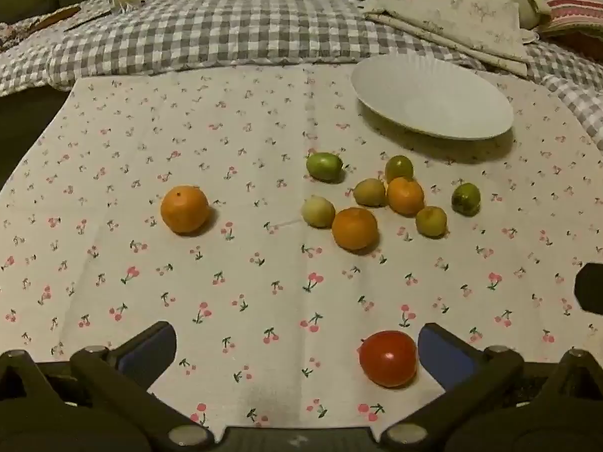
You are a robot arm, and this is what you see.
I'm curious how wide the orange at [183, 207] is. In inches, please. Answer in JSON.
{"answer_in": 1.6}
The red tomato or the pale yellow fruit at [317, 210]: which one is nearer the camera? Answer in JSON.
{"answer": "red tomato"}
